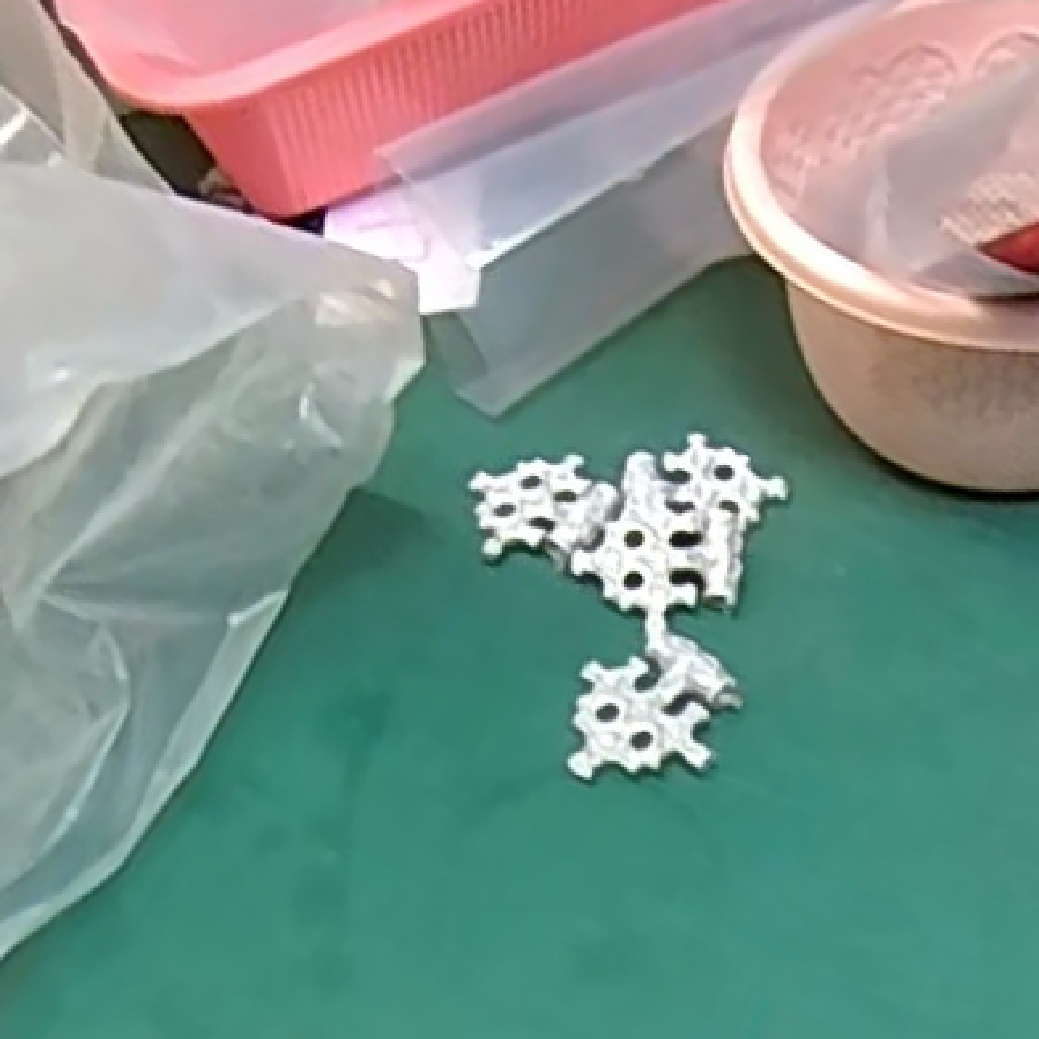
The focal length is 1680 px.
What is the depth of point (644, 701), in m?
0.418
